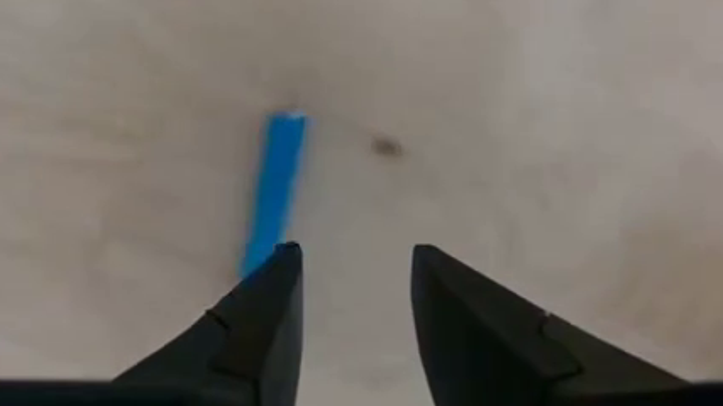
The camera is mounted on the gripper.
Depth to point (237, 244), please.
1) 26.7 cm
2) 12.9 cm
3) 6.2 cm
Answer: 2
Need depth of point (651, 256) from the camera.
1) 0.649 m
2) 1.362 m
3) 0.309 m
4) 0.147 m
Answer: 4
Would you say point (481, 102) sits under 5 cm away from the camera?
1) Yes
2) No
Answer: 2
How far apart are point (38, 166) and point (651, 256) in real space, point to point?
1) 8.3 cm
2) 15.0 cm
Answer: 2
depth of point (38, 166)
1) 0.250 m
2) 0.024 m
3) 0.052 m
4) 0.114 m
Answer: 4
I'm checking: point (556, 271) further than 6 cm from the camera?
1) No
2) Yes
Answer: 2
